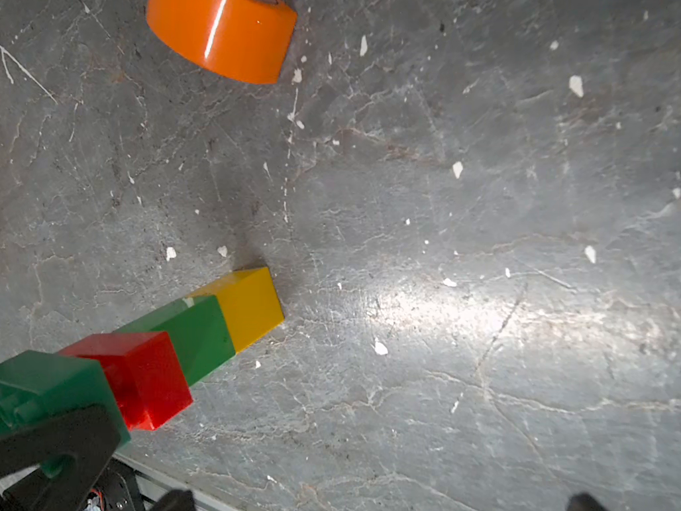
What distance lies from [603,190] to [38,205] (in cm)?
41.7

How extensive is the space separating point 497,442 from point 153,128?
9.92 inches

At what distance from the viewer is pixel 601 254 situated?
0.157 metres

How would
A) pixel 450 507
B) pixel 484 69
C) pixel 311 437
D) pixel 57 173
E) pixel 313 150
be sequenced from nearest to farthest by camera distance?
pixel 484 69, pixel 313 150, pixel 450 507, pixel 311 437, pixel 57 173

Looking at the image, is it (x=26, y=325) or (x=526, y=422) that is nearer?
(x=526, y=422)

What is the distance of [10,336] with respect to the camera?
0.527m

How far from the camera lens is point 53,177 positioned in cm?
36.4

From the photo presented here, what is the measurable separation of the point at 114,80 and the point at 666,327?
313 millimetres

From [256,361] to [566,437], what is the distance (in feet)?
0.613

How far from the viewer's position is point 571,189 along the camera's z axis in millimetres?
156

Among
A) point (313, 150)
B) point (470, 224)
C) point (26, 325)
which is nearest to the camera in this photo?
point (470, 224)

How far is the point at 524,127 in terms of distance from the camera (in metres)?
0.160

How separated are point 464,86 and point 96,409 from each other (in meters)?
0.171

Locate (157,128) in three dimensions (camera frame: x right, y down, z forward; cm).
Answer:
(-10.6, -7.0, 27.7)

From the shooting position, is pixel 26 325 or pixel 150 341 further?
pixel 26 325

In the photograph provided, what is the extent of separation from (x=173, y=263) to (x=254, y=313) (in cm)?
9.3

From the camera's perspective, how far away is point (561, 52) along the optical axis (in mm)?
145

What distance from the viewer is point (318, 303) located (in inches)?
9.74

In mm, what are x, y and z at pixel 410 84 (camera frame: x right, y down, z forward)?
(29, -65, 180)

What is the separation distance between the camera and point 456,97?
0.561ft

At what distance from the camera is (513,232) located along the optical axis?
173 millimetres

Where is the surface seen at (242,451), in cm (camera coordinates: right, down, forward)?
(-7.0, 13.4, 33.6)

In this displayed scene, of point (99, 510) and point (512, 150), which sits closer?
point (512, 150)
